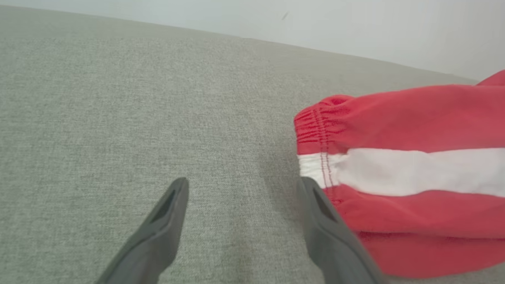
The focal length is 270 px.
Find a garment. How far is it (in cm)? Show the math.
Position in the image: (448, 166)
Opposite edges: (435, 86), (463, 272)
Size in pixels = √((463 - 435)² + (272 - 86)²) = 188 px
Real size ≈ 12.0 cm
Depth = focal length × real size / size in pixels = 270 × 12.0 / 188 = 17.2 cm
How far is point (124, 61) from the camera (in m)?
0.243
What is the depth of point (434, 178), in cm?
16.1
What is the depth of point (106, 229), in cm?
14.0
